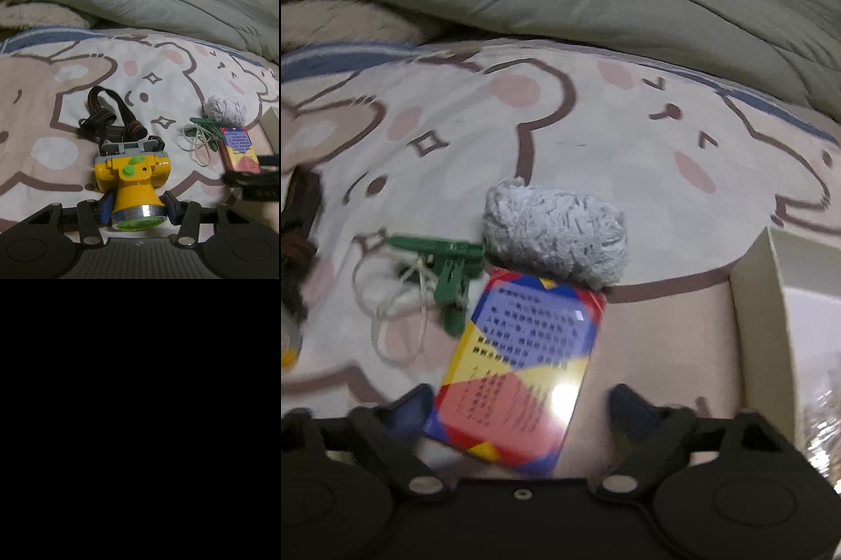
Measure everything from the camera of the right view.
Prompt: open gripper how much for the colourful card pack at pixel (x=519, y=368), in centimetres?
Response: 5.7 cm

